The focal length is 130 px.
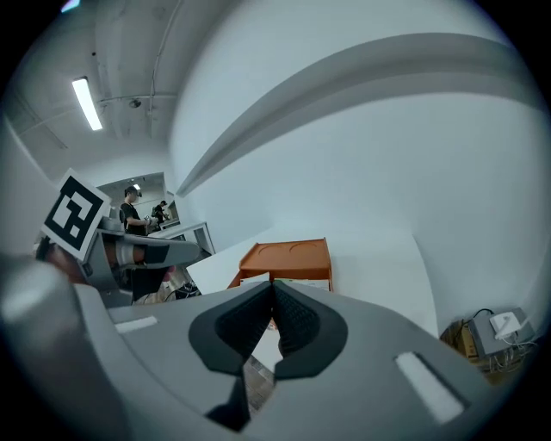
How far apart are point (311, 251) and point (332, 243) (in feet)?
0.658

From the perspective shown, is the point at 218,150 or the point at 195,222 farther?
the point at 195,222

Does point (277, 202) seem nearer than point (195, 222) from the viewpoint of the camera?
Yes

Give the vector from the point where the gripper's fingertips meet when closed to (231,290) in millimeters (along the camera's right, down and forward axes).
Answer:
(-27, 1, -21)

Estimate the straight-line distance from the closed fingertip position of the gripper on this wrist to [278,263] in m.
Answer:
0.238

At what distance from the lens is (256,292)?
0.088 m

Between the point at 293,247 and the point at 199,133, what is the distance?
135.0 centimetres

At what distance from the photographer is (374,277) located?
0.274 meters

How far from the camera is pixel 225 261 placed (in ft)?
1.724

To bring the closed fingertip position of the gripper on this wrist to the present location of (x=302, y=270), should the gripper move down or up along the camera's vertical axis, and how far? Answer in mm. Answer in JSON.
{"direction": "down", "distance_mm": 76}

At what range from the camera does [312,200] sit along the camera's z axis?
664 mm

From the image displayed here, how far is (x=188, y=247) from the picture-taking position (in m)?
0.150

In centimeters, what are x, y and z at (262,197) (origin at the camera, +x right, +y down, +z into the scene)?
(-10.7, -14.3, 90.9)

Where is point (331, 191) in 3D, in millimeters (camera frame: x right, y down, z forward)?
(259, -124, 581)

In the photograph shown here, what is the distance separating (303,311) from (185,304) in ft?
0.234

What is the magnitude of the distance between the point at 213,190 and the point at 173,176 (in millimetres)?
2039

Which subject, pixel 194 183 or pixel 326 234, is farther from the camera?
pixel 194 183

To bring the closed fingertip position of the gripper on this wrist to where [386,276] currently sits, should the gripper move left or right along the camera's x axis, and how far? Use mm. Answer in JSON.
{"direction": "right", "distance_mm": 292}

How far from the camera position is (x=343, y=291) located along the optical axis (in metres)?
0.268

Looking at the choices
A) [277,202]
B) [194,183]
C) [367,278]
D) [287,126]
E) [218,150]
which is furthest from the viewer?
[194,183]

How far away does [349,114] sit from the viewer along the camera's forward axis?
0.418 metres

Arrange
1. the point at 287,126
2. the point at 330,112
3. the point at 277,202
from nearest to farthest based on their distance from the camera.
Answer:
the point at 330,112 < the point at 287,126 < the point at 277,202

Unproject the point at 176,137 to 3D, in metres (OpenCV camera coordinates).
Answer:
(-1.682, -1.350, 1.640)

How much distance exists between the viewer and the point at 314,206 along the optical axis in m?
0.664

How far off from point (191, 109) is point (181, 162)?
2.965 ft

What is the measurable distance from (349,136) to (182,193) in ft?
11.238

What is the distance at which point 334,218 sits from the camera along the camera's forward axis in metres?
0.608
